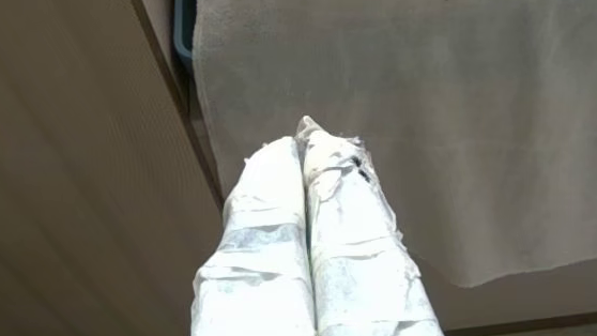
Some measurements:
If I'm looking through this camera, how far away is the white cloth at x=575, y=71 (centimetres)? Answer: 38.2 cm.
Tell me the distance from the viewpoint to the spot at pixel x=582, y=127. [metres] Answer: Roughly 0.414 m from the viewpoint.
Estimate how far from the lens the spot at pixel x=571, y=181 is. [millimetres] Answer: I'd say 448 mm.
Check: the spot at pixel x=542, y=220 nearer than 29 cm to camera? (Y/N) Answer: N
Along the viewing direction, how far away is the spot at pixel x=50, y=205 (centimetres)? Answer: Approximately 41.6 cm.
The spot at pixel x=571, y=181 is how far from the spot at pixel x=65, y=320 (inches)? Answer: Best guess: 15.8 in.
